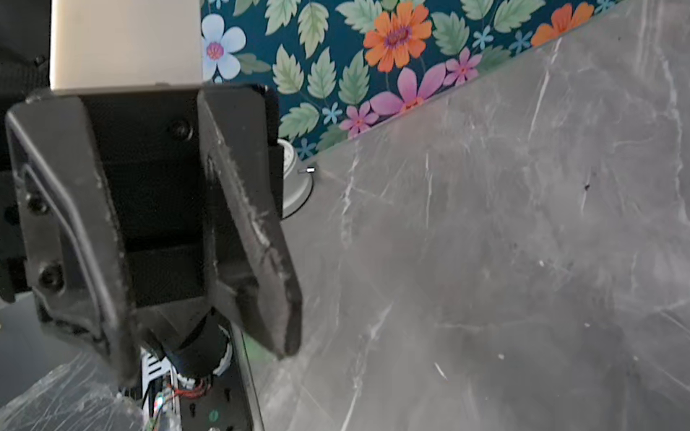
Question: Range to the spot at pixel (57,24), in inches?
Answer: Approx. 5.2 in.

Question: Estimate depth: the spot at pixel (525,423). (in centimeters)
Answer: Approx. 42.5 cm.

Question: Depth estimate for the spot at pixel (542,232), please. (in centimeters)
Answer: Approx. 54.5 cm.

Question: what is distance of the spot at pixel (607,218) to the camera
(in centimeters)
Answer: Approx. 54.1 cm.

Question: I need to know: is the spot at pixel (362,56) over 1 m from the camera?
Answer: No.

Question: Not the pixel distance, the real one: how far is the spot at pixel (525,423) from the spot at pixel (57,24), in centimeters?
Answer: Approx. 42.2 cm.

